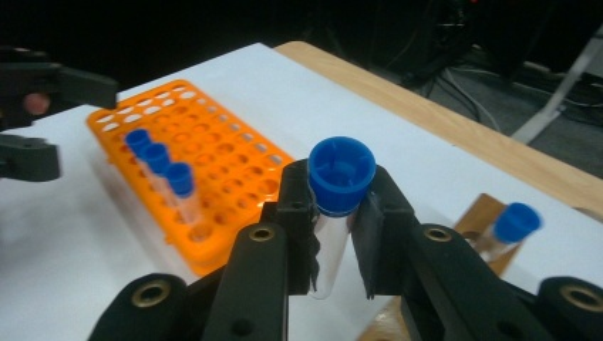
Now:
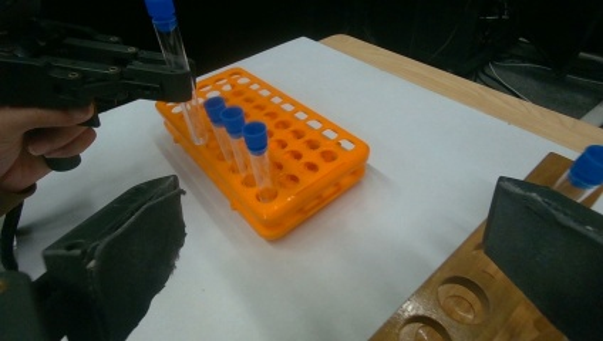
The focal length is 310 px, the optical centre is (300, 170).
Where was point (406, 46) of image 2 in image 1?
[367, 48]
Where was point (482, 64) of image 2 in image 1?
[440, 69]
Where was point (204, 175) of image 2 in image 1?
[140, 200]
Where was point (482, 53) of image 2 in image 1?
[440, 58]
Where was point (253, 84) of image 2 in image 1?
[199, 98]
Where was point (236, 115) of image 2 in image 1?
[160, 154]
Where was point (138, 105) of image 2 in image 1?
[71, 116]
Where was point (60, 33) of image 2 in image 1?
out of view
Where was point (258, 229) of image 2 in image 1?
[192, 267]
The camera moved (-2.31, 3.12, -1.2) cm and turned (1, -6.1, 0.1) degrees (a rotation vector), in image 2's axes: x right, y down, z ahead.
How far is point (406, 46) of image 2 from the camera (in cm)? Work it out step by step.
Same point in image 1: (367, 48)
Lens distortion: small
With the camera's turn undone = (367, 48) rotated by (-1, 6.1, -0.1) degrees = (402, 51)
Shift in y = 51 - 46 = 5 px, too small to triangulate
Depth by eye ≈ 147.0 cm
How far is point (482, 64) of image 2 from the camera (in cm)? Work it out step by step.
Same point in image 1: (440, 69)
Lens distortion: small
With the camera's turn undone = (440, 69) rotated by (-1, 6.1, -0.1) degrees = (481, 69)
Shift in y = 69 - 64 = 5 px, too small to triangulate
Depth by eye ≈ 163.0 cm
